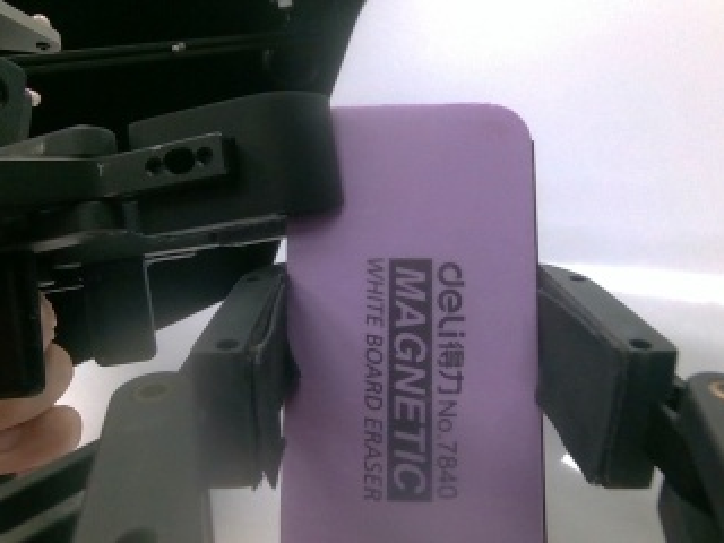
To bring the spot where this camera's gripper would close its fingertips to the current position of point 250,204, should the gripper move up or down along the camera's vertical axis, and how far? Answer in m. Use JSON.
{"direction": "up", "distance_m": 0.019}

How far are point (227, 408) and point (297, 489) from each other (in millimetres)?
30

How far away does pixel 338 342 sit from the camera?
0.090m

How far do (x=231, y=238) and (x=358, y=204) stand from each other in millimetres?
58

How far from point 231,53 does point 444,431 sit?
1279 millimetres

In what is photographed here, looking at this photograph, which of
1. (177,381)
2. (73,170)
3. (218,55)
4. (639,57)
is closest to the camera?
(177,381)

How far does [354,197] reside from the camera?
8.7cm

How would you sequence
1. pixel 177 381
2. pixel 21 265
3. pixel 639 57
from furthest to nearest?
pixel 639 57 > pixel 21 265 > pixel 177 381

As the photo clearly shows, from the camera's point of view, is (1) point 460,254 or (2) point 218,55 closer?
(1) point 460,254

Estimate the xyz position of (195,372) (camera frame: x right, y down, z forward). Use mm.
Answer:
(-23, 14, 69)

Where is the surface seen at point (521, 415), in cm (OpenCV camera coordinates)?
(2.9, 2.7, 9.0)

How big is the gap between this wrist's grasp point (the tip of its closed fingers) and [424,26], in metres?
0.237

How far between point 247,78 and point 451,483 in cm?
135.0

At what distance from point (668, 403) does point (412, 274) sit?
0.145ft

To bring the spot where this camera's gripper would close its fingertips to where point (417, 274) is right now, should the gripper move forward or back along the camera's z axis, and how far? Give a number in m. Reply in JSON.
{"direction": "back", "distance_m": 0.022}

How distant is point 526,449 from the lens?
0.090 meters

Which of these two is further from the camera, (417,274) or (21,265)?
(21,265)

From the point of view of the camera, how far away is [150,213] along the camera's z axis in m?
0.096

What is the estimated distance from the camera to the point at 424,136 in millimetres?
87

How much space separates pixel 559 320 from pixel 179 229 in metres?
0.072

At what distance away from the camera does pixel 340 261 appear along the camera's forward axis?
8.8cm

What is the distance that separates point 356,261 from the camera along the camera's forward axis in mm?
88

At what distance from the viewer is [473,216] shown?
0.089m

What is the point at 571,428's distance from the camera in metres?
0.080

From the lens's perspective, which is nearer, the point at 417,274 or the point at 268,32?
the point at 417,274

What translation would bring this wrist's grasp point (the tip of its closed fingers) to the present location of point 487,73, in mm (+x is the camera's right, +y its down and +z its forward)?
(54, -107, 137)

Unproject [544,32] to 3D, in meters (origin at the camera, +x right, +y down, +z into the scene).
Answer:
(0.086, -0.113, 0.231)
